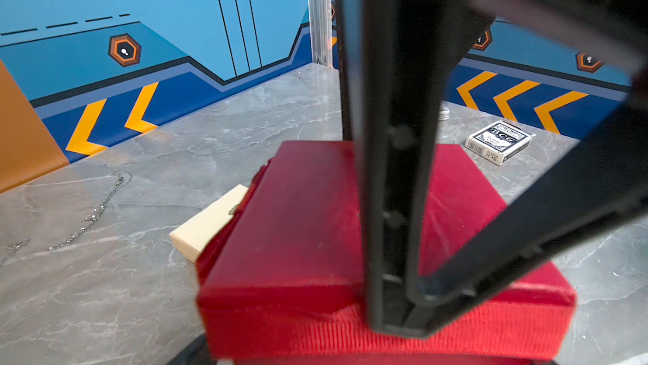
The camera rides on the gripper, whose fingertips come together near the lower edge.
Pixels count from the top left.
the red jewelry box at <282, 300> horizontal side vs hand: left
